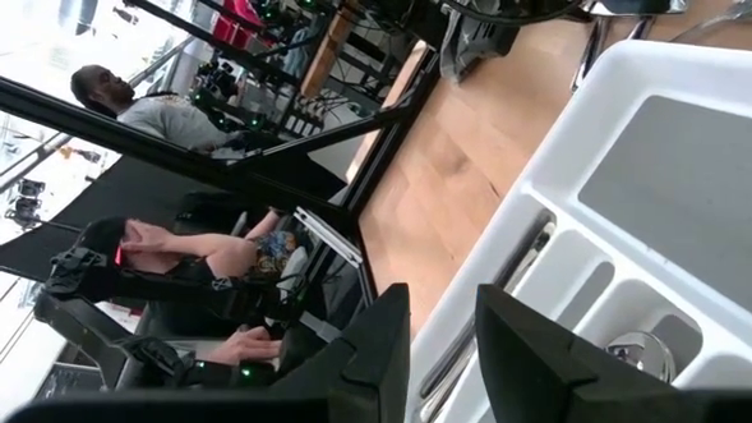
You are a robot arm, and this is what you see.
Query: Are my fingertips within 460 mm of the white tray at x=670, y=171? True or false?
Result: true
